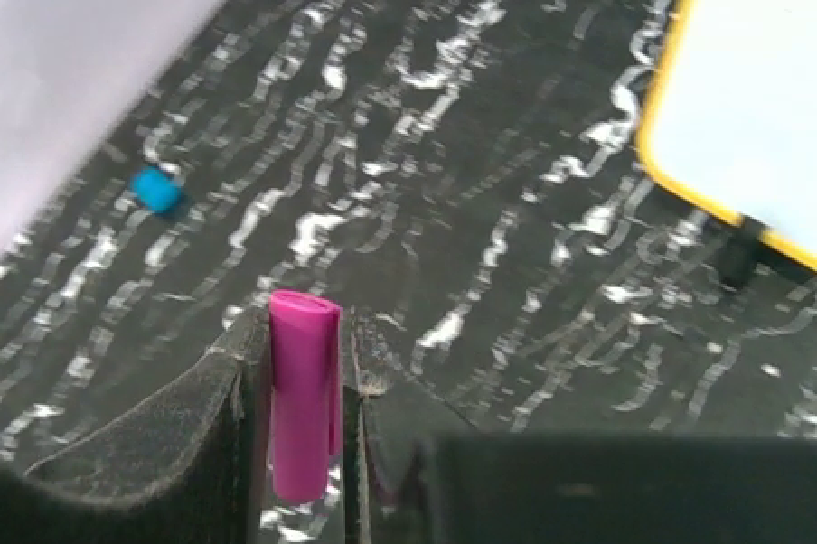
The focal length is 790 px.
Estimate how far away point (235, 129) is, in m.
0.62
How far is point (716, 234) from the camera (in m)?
0.42
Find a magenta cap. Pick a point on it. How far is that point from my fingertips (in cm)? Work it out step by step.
Where the fingertips would meet: pixel (303, 325), depth ≈ 14.9 cm
Magenta cap: pixel (302, 315), depth ≈ 14.1 cm
Forward = object depth - fingertip depth = 14.1 - 14.9 = -0.8 cm
Right of the fingertips ≈ 0.0 cm
Down from the fingertips ≈ -0.3 cm
Total distance = √(forward² + right² + down²) = √((-0.8)² + 0.0² + (-0.3)²) = 0.9 cm
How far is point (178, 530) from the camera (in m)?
0.06
